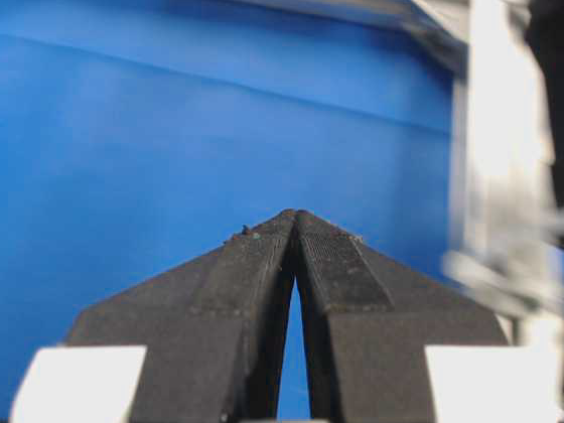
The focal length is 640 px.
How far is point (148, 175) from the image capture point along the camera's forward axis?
0.250 metres

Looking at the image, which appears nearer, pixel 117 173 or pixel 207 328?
pixel 207 328

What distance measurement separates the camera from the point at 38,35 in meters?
0.290

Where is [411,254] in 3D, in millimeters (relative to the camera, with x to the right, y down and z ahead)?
(48, 16, 239)

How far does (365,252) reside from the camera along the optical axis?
11.2 centimetres

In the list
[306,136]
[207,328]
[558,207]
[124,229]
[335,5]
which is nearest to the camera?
[207,328]

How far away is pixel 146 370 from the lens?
0.220 ft

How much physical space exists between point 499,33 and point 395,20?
4.9 centimetres

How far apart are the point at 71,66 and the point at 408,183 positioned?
15.4cm

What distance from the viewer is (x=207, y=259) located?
10.6cm

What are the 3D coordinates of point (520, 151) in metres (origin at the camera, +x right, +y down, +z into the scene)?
(0.089, -0.022, 0.239)

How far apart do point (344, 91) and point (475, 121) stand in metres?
0.062

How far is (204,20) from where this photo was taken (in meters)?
0.304

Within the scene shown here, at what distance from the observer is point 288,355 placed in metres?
0.216

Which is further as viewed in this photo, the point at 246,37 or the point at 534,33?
the point at 246,37

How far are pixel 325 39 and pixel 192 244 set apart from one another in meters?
0.126

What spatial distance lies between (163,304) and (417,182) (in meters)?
0.190

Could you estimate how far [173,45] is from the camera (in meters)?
0.293

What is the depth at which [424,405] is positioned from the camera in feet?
0.205

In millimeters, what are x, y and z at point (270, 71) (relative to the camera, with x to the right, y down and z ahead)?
(-5, -63, 287)

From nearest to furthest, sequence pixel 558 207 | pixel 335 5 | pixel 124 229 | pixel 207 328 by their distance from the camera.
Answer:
pixel 207 328 < pixel 558 207 < pixel 124 229 < pixel 335 5

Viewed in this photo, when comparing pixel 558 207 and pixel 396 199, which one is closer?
pixel 558 207

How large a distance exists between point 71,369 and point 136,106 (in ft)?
0.707
